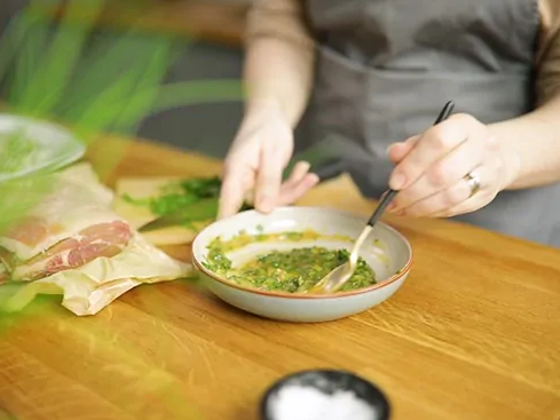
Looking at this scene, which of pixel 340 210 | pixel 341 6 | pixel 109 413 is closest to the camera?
pixel 109 413

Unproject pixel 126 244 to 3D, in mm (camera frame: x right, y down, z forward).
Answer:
(-191, 43, 973)

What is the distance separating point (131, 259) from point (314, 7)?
0.65 meters

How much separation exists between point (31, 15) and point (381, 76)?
28.8 inches

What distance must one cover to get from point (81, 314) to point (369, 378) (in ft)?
1.09

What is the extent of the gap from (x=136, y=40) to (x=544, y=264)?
64 centimetres

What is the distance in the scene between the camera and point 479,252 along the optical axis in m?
1.03

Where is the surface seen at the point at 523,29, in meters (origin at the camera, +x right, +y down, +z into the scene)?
(0.38, -0.28, 1.23)

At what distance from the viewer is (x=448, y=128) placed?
905 mm

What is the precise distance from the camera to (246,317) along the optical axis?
869 millimetres

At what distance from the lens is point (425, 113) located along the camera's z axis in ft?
4.38

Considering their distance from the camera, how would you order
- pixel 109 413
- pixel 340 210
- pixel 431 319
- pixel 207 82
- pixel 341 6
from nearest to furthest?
pixel 109 413
pixel 431 319
pixel 340 210
pixel 341 6
pixel 207 82

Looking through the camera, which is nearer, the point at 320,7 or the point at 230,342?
the point at 230,342

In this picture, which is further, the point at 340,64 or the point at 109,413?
the point at 340,64

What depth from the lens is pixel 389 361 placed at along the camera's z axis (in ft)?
2.57

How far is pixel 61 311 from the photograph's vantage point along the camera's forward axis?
885 mm

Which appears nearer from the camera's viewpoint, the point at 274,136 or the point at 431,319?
the point at 431,319

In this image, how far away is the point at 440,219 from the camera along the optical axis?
113 centimetres

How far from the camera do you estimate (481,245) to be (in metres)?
1.05

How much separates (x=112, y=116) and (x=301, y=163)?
527 millimetres

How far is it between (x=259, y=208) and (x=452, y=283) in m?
0.27

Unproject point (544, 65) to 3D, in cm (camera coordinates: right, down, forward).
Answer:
(41, -23, 124)

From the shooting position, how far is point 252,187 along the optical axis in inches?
44.0
